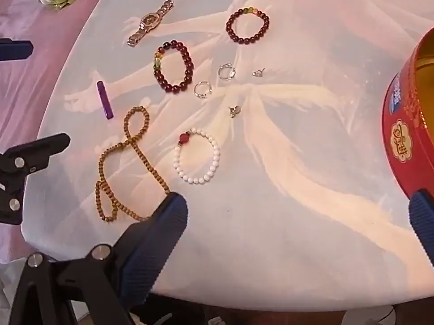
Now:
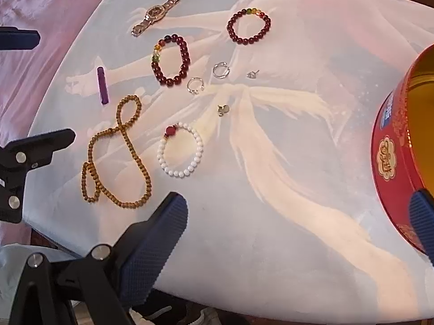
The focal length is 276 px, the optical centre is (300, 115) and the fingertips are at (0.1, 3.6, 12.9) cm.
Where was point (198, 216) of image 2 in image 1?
[222, 217]
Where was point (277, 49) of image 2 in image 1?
[279, 46]
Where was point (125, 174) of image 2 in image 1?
[142, 188]
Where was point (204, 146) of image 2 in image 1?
[220, 149]
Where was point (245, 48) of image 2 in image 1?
[247, 47]
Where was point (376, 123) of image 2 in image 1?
[385, 109]
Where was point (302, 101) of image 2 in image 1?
[310, 94]
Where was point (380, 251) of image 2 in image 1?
[404, 230]
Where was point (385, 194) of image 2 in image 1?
[402, 176]
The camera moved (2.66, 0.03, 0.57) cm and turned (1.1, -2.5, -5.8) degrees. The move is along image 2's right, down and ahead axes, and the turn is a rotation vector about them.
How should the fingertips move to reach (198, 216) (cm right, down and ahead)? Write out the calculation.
In image 1: (222, 217)
Lens distortion: too large to triangulate
Estimated depth ≈ 24.9 cm
Right of the camera ≈ -10.2 cm
Down from the camera ≈ 10.0 cm
From the fingertips = (right, down, depth) − fingertips = (-10.2, 10.0, 24.9) − (0.1, 3.6, 12.9) = (-10.3, 6.4, 12.0) cm
Between the fingers? no
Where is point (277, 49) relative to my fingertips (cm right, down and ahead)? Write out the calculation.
In image 1: (279, 46)
Lens distortion: small
Corrected for the turn = (279, 46) rotated by (-1.1, 2.5, 5.8) degrees = (298, 51)
Disparity in x = 298 − 277 = 21 px
Pixels from centre = 298 − 300 = -2 px
Depth = (focal length × move right − pixels from centre × move ahead) ÷ disparity = (276 × 2.66 − (-2) × 0.57) ÷ 21 = (734.16 − (-1.14)) ÷ 21 = 735.3 ÷ 21 = 35.0 cm
Right of the camera ≈ -3.0 cm
Down from the camera ≈ -8.5 cm
From the fingertips = (right, down, depth) − fingertips = (-3.0, -8.5, 35.0) − (0.1, 3.6, 12.9) = (-3.1, -12.1, 22.1) cm
Between the fingers? no
